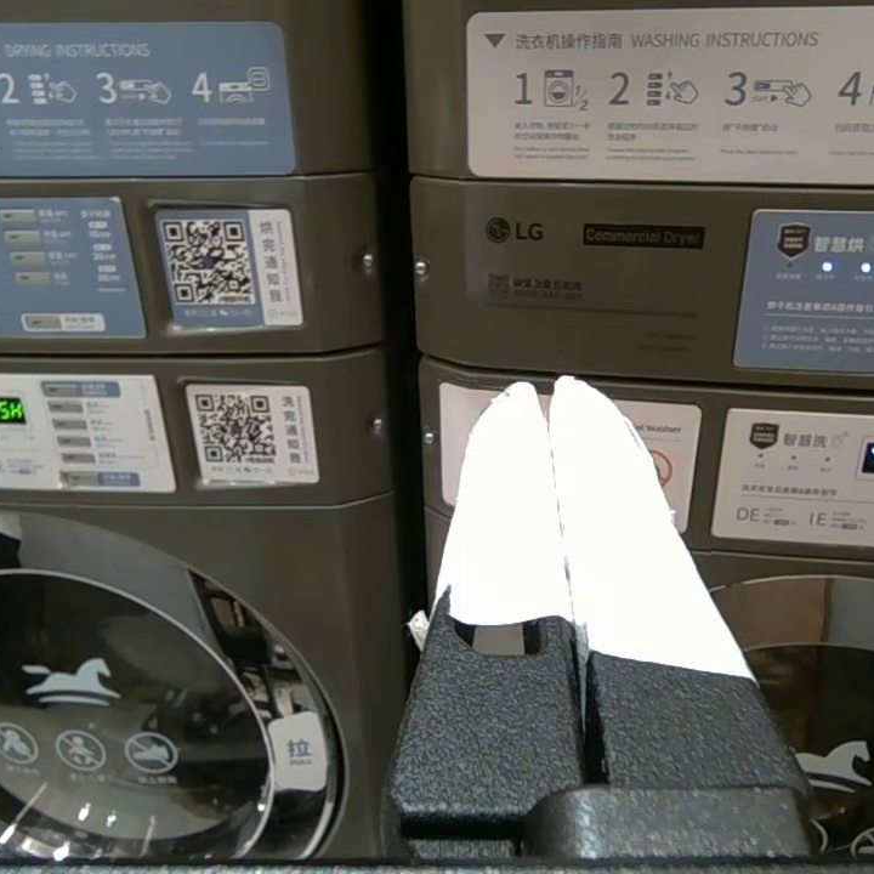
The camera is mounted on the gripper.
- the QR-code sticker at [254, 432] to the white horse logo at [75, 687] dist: 36.7 centimetres.
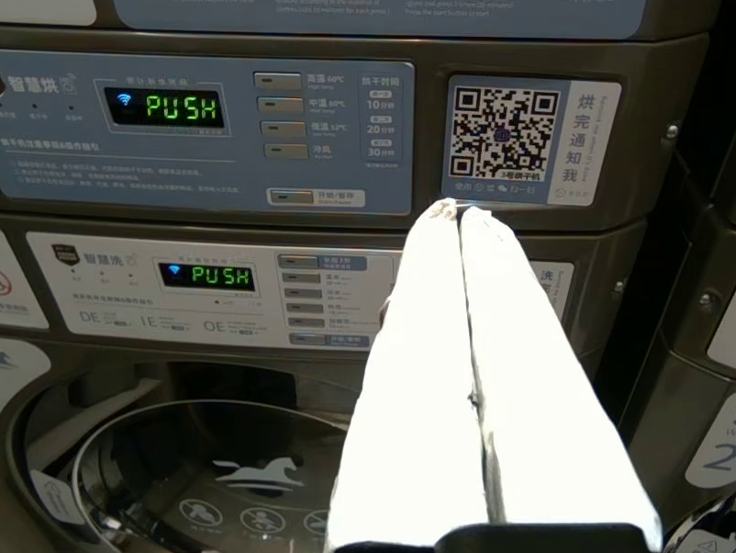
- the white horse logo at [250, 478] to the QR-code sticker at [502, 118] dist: 49.5 centimetres.
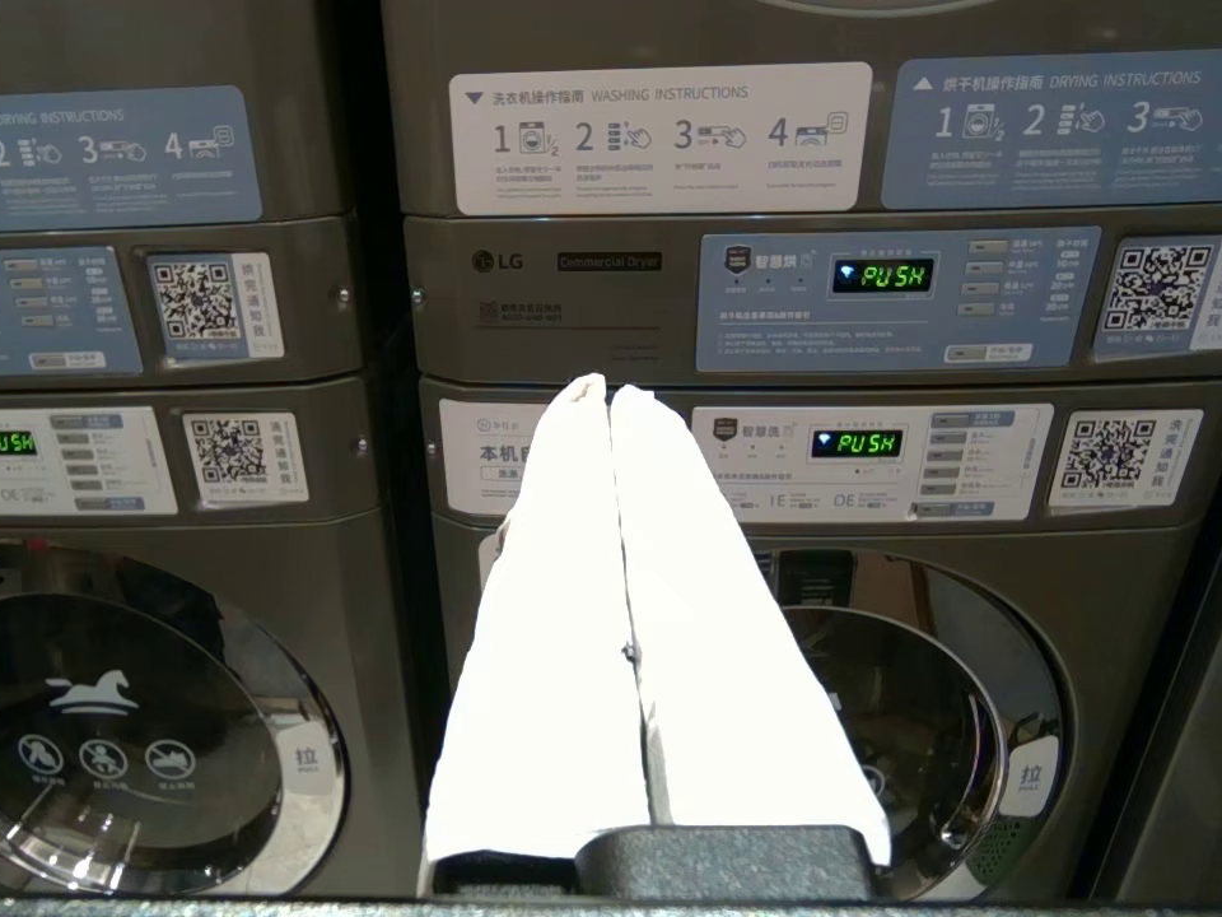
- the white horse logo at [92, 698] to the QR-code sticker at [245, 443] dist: 37.8 centimetres.
